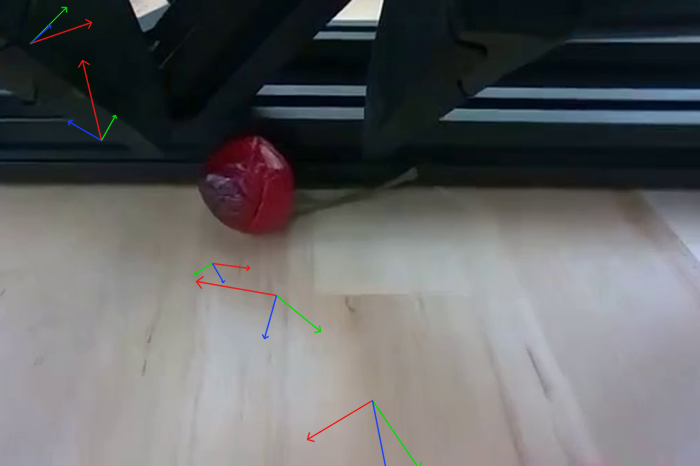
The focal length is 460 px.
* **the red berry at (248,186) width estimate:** 2.1 cm.
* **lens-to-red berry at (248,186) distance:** 10.3 cm.
